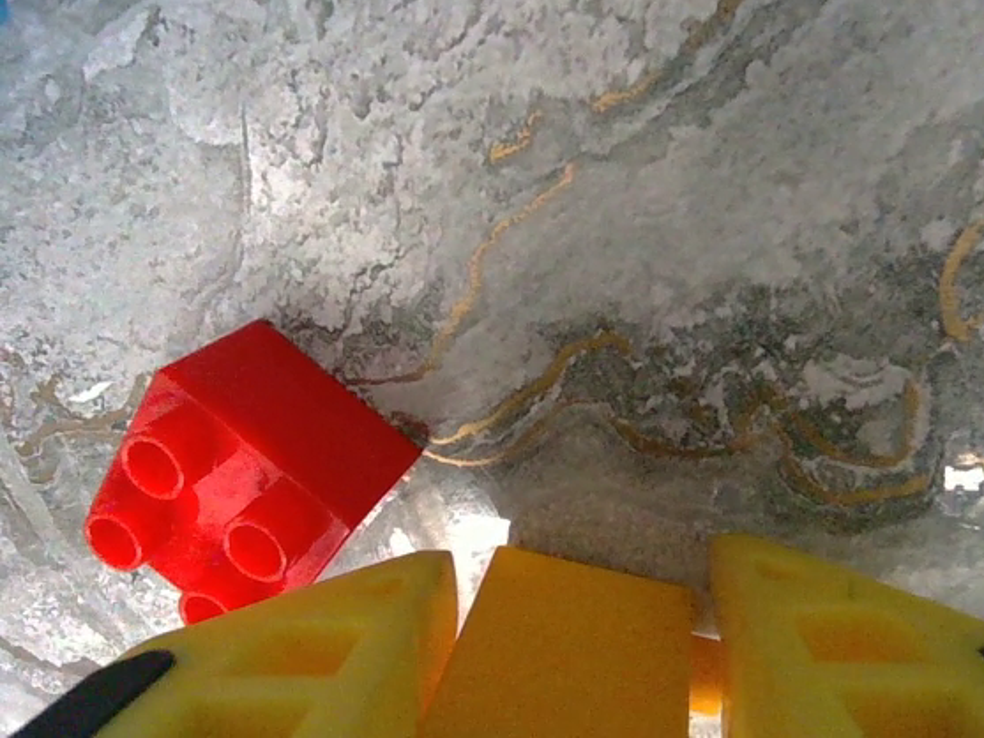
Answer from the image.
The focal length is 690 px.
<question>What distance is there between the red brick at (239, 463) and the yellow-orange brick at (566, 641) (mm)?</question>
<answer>47 millimetres.</answer>
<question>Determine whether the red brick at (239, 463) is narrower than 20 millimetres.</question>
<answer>No.</answer>
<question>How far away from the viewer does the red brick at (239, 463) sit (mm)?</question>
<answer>87 millimetres.</answer>
